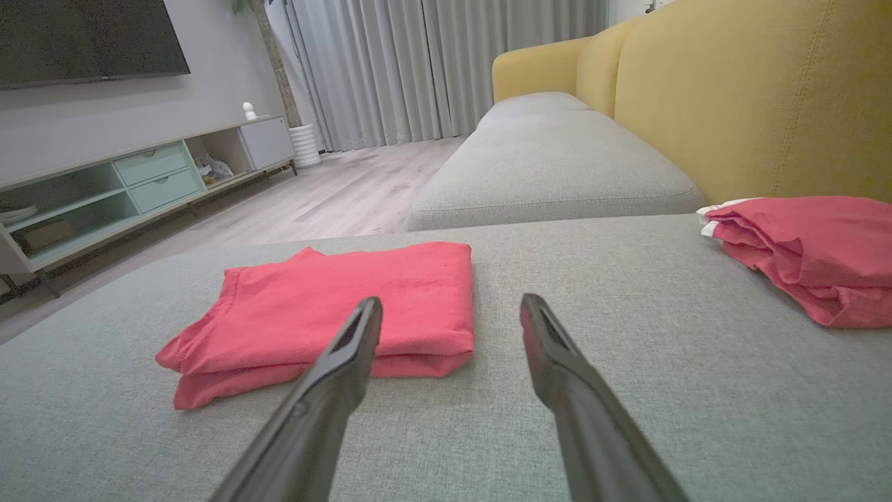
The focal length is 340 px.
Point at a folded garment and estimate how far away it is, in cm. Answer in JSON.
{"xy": [335, 299], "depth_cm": 24.6}
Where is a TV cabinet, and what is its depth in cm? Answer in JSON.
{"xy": [104, 188], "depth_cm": 166.6}
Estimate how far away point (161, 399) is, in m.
0.244
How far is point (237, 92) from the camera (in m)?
2.730
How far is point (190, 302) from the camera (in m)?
0.365
